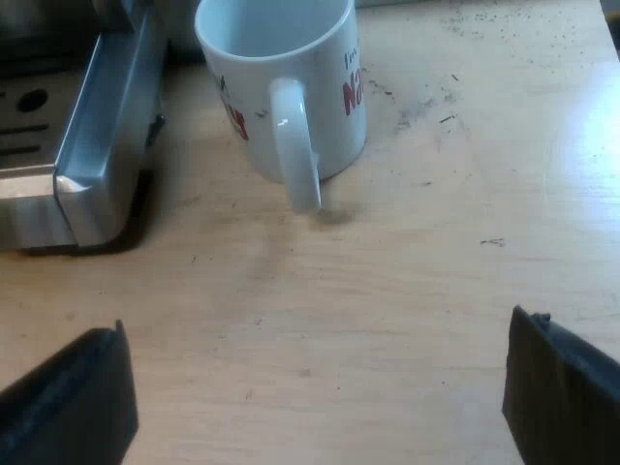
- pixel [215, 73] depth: 11.9 inches
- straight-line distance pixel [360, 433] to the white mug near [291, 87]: 6.5 inches
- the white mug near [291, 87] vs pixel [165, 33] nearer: The white mug near [291, 87]
